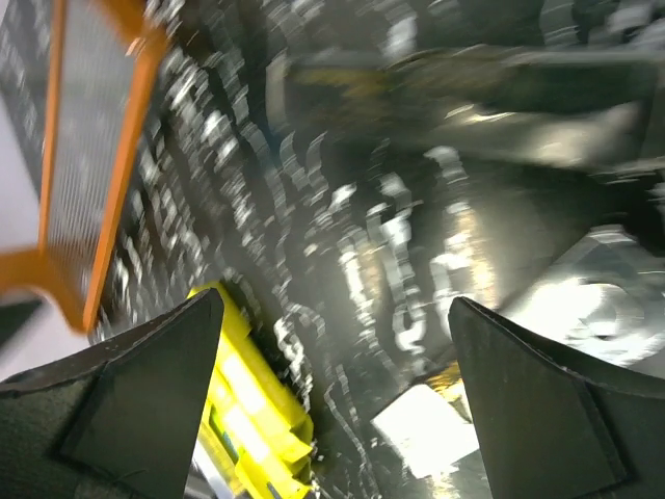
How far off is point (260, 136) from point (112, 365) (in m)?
0.268

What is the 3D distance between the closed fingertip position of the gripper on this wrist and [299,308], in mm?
202

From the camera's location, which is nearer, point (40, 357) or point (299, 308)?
point (299, 308)

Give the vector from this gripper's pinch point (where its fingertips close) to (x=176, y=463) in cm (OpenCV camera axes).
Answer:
(-4.2, 3.8, -3.9)

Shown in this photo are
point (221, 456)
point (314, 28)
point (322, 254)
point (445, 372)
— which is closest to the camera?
point (445, 372)

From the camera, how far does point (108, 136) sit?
1.553 ft

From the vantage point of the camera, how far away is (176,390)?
11.1cm

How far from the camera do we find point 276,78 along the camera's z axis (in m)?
0.237

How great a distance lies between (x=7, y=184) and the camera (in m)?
0.708

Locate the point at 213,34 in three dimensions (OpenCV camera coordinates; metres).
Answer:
(-0.101, -0.180, 0.331)

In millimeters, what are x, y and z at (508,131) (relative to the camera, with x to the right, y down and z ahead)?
(71, -50, 166)

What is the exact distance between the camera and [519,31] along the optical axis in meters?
0.199

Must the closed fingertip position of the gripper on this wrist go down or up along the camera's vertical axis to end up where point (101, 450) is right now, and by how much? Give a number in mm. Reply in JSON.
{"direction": "down", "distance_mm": 18}

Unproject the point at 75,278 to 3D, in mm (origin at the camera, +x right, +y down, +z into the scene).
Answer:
(-433, 40, 667)

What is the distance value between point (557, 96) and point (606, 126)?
0.021 metres

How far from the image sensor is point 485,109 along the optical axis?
0.170 meters

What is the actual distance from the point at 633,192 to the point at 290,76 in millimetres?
184

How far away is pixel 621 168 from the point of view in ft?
0.486

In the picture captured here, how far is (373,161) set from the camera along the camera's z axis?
10.53 inches

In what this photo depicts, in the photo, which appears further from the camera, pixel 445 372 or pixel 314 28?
pixel 314 28

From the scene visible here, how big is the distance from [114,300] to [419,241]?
509 millimetres

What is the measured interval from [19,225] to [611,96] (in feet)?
2.892

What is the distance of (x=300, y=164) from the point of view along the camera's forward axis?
30.7 cm

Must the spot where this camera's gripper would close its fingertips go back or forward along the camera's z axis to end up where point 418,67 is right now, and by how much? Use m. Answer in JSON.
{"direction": "forward", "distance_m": 0.035}

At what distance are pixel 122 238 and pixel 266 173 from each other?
301 millimetres

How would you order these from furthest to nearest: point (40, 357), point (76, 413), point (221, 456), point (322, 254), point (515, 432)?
point (40, 357)
point (221, 456)
point (322, 254)
point (515, 432)
point (76, 413)

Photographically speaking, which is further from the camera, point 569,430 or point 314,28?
point 314,28
